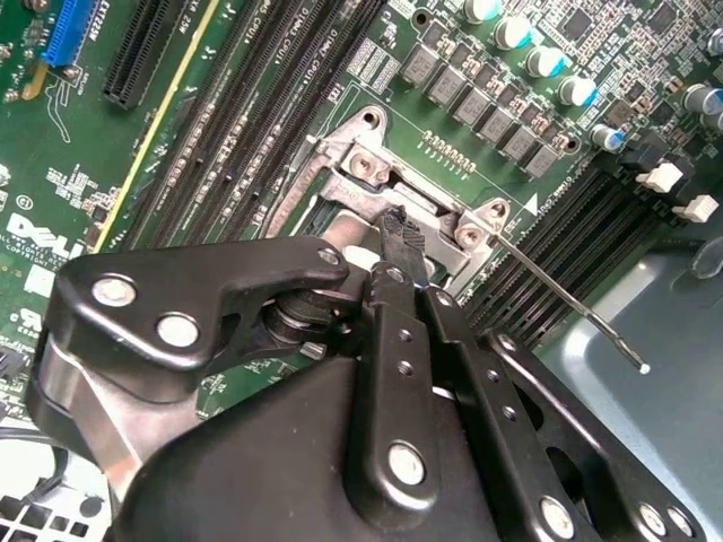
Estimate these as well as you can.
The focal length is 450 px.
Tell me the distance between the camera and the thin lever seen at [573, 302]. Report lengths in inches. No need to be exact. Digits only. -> 7
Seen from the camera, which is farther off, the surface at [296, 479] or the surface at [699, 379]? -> surface at [699, 379]
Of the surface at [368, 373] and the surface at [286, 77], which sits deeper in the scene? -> surface at [286, 77]
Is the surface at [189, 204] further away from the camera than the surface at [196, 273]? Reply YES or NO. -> YES
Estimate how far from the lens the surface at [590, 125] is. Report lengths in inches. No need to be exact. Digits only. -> 6
